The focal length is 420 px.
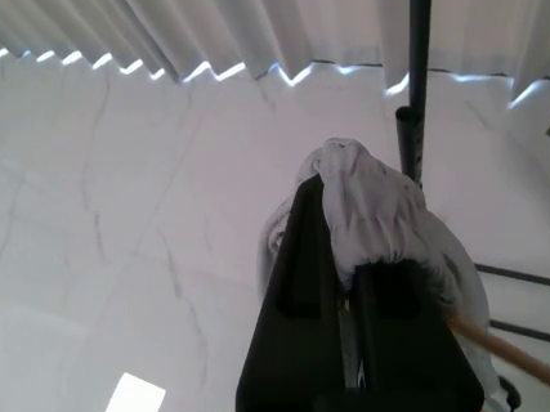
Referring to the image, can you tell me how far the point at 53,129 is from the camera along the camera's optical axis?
190.3 centimetres

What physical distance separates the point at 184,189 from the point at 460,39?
1.07m

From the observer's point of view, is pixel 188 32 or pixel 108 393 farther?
pixel 188 32

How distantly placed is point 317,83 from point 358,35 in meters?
0.25

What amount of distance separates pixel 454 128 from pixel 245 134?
744 mm

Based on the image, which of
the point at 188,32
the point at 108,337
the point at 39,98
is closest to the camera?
the point at 108,337

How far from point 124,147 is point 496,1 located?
1420 millimetres

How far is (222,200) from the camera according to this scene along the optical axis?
1477 millimetres

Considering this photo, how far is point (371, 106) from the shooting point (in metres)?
1.47

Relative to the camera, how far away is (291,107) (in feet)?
5.16

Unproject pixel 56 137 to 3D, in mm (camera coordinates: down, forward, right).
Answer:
(-305, 1871, -966)

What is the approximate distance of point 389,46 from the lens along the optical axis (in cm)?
131.4

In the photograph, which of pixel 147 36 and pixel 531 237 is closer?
pixel 531 237

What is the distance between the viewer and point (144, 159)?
166.7 centimetres

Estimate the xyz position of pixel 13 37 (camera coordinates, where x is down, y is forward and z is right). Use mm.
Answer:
(-845, 2114, -1309)

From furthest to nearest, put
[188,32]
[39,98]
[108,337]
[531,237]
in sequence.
[39,98] > [188,32] > [108,337] > [531,237]

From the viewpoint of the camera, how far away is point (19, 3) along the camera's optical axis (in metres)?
1.81

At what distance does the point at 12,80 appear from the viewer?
2.16 metres

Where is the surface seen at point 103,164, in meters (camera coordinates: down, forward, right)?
(-0.170, 1.719, -0.694)

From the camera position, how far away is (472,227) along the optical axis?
1183mm

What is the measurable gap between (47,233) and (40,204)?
161mm

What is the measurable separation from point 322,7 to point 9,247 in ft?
4.82

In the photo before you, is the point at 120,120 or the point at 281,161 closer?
the point at 281,161
